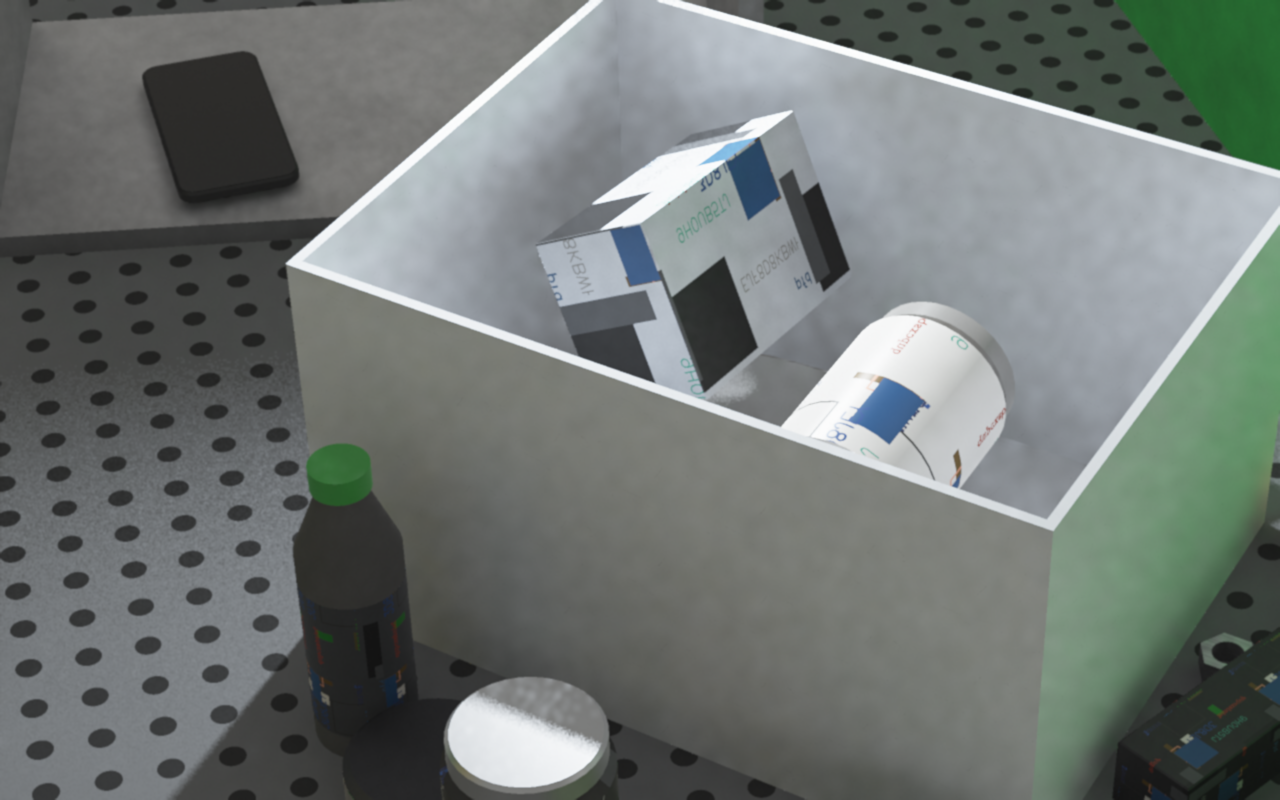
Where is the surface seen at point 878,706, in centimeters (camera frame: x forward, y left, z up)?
(137.2, -11.0, -14.2)

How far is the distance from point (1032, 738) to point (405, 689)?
1.035ft

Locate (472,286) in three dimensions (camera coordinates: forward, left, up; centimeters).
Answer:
(157.5, 8.9, 6.0)

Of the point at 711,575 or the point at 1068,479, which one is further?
the point at 1068,479

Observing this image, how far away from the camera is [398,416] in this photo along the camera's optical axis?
56.64 inches

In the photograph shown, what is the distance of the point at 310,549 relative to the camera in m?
1.395

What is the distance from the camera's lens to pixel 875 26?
1997 millimetres

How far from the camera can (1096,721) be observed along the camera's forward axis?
1411 mm

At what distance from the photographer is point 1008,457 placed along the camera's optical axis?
1632 millimetres

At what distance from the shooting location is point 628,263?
144.5 cm

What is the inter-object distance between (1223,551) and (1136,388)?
0.104m

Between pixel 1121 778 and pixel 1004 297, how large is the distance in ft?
0.962

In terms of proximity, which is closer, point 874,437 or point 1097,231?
point 874,437

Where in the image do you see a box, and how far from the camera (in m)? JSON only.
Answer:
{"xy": [699, 257], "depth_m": 1.466}

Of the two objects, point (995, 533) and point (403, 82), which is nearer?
point (995, 533)

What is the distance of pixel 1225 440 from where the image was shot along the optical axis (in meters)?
1.462

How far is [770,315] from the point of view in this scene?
1.509 m

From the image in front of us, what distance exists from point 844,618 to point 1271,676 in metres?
0.233
